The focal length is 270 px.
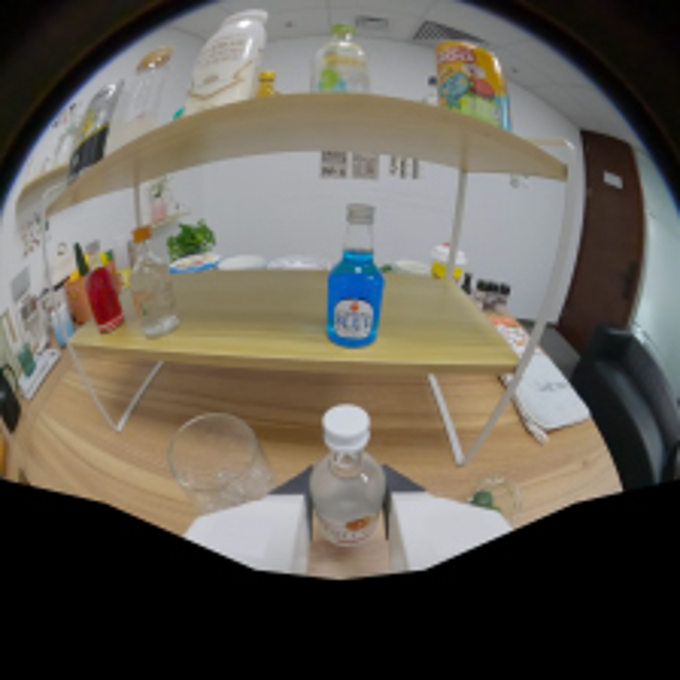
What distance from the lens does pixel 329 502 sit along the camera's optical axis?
0.097 metres

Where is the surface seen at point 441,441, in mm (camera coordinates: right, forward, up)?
(130, 307, -128)

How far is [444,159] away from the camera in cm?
21.4

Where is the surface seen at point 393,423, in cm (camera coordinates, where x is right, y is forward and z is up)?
(7.0, 33.4, -10.8)

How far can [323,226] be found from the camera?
181.9cm

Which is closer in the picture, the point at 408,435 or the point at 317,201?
the point at 408,435

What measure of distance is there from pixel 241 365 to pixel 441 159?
0.282 m

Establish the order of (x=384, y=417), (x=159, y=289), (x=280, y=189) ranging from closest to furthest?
1. (x=159, y=289)
2. (x=384, y=417)
3. (x=280, y=189)

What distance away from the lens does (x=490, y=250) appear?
1.868 m

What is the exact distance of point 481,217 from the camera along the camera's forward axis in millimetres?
1722

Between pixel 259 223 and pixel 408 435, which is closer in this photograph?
pixel 408 435

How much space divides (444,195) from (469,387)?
180.8 centimetres

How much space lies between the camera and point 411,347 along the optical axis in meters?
0.198

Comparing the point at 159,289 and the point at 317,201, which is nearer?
the point at 159,289

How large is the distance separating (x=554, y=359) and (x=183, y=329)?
249.2cm

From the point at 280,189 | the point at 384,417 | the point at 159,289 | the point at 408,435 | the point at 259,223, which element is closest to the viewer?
the point at 159,289

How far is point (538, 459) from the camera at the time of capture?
10.34 inches

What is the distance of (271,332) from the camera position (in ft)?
0.684

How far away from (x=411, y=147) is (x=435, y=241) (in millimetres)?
1903

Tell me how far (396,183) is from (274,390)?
1807 mm

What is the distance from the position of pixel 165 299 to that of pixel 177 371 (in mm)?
258

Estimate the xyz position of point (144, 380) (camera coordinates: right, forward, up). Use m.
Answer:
(-0.338, 0.362, -0.068)

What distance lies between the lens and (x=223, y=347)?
7.39 inches
